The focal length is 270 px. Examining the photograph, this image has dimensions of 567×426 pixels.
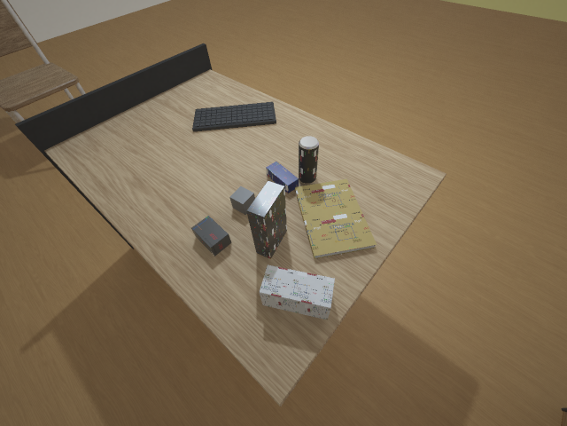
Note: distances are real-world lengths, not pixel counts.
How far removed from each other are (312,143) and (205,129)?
460 millimetres

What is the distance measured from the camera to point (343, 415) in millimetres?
996

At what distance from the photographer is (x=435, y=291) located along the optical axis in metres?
1.263

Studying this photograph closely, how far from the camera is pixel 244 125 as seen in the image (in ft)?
3.200

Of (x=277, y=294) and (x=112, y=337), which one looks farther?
(x=112, y=337)

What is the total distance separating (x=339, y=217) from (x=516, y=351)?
1049mm

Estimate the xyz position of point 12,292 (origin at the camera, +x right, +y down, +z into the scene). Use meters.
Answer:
(-1.340, 0.393, 1.344)

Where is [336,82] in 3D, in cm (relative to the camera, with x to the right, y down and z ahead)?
(48.0, -119.1, 247.2)

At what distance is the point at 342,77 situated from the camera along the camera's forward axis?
8.258 feet

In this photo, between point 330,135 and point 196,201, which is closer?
point 196,201

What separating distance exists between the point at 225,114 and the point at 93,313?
1.098 metres

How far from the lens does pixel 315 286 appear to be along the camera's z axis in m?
0.530

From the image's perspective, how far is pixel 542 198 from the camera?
1.570m

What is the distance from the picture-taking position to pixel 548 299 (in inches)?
48.08

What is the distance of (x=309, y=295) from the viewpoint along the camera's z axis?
0.518 m

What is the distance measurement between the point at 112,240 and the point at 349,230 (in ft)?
4.584

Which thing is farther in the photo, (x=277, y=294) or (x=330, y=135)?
(x=330, y=135)
